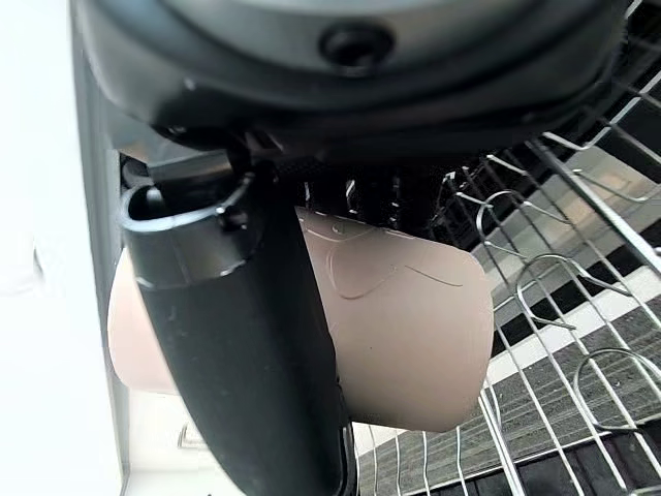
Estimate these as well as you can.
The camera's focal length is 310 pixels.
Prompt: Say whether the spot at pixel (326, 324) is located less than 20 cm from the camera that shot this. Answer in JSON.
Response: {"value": true}

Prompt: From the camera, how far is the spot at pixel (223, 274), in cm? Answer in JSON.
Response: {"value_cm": 5.3}

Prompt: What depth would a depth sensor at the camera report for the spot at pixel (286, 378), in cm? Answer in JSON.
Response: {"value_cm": 6.7}

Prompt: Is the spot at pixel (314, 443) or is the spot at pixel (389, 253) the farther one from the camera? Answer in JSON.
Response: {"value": "spot at pixel (389, 253)"}

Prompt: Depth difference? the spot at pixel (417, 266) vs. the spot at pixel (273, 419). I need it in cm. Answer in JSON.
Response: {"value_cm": 3.0}

